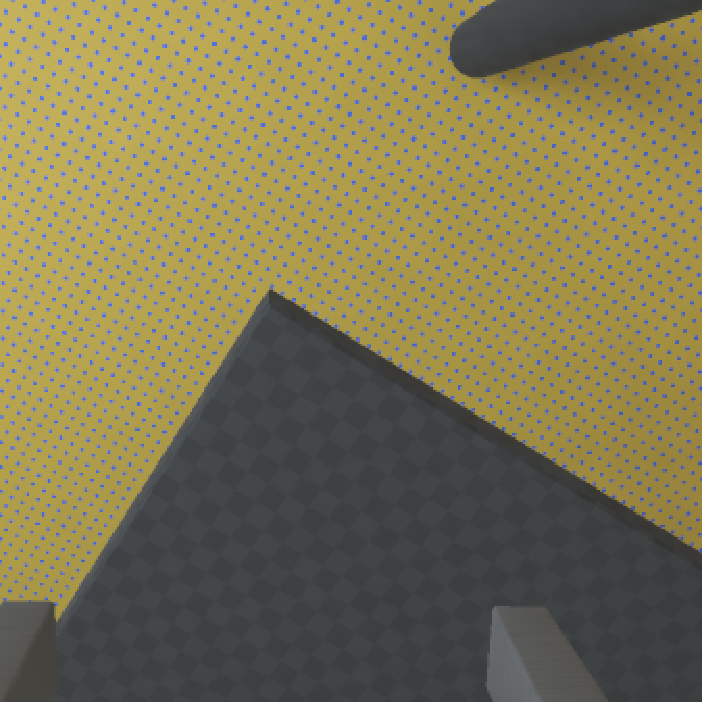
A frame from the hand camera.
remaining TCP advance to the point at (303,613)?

8.1 in.

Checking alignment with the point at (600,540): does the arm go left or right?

Right.

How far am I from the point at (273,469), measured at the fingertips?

8.5 in.

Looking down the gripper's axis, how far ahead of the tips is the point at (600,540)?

8.0 in.

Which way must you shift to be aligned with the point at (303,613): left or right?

Right.

